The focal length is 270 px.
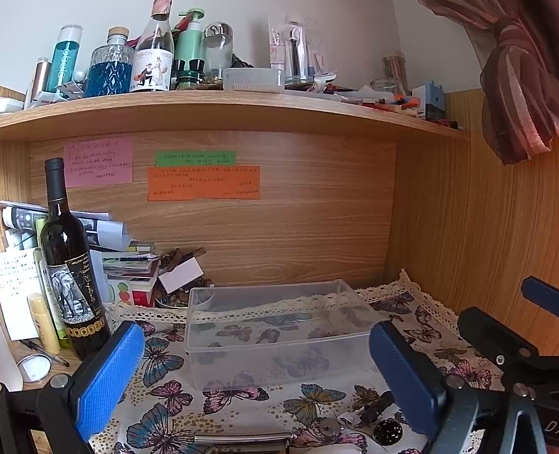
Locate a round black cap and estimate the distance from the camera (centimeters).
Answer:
[388,432], 21.6 centimeters

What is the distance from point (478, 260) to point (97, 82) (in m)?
0.61

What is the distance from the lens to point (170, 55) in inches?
10.36

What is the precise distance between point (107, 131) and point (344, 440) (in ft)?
1.83

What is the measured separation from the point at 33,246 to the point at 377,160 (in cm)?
67.5

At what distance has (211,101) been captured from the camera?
25.3 centimetres

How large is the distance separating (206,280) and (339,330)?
0.26 meters

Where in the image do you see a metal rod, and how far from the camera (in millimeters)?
(244, 439), 211 millimeters

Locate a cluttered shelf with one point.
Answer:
(213, 111)

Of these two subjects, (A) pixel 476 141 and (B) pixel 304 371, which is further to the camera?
(A) pixel 476 141

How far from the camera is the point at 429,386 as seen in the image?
6.2cm

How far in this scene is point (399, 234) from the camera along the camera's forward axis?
575 mm

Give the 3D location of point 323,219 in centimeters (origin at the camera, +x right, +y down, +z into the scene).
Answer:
(9.2, -1.7, 56.2)

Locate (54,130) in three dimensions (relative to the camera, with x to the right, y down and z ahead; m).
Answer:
(-0.326, -0.152, 0.280)

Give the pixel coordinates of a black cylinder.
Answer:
(377,407)

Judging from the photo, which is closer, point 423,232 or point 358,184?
point 423,232

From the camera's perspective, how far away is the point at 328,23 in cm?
48.9

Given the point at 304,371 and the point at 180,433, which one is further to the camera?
the point at 304,371

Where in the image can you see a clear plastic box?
(279,327)

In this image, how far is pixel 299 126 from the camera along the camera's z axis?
1.409 ft

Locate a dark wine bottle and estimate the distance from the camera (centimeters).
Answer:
[70,270], 26.1 centimeters

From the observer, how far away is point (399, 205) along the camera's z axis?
22.61 inches

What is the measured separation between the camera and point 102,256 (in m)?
0.35
